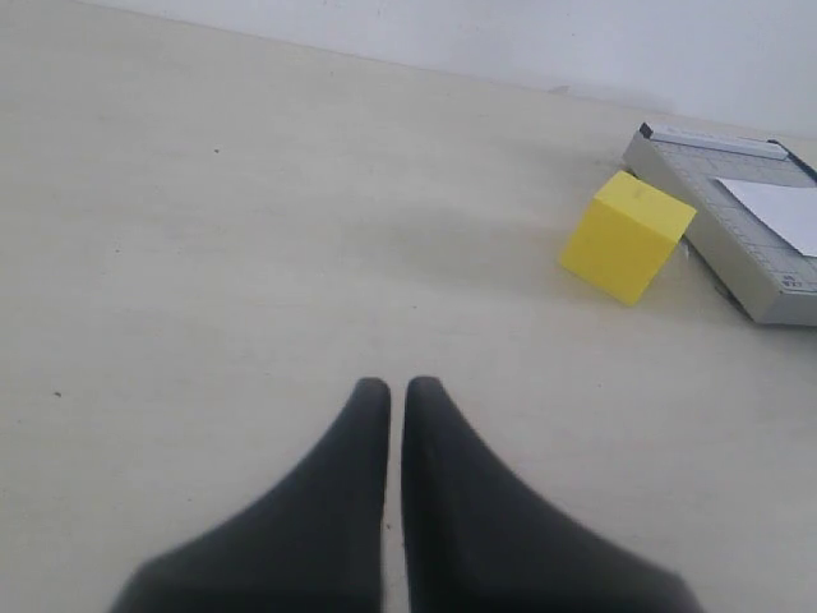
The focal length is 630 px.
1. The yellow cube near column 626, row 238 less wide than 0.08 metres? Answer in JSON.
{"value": true}
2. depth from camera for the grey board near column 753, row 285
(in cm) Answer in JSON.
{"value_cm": 45.8}
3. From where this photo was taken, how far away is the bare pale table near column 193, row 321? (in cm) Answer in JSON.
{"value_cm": 32.9}
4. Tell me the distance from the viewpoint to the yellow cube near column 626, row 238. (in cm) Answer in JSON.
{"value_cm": 41.5}
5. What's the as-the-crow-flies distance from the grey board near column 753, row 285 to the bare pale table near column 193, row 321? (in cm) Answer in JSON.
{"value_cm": 38.4}
